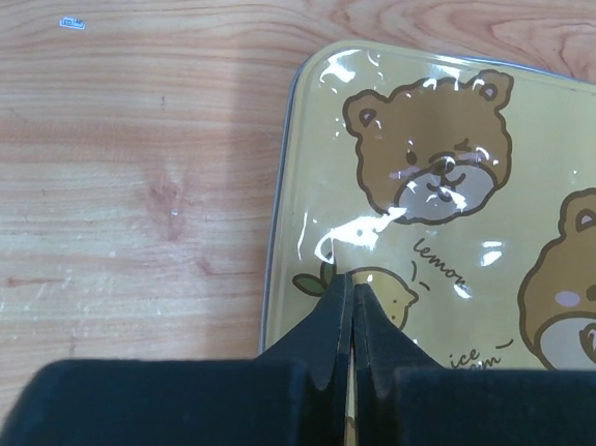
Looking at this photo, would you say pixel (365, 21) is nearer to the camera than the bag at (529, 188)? No
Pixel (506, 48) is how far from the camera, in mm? I'd say 209 mm.
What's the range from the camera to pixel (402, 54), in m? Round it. 0.15 m from the camera.
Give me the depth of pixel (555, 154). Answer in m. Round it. It's 0.15 m away.
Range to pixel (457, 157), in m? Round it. Approximately 0.15 m.
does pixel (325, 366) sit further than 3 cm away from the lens Yes
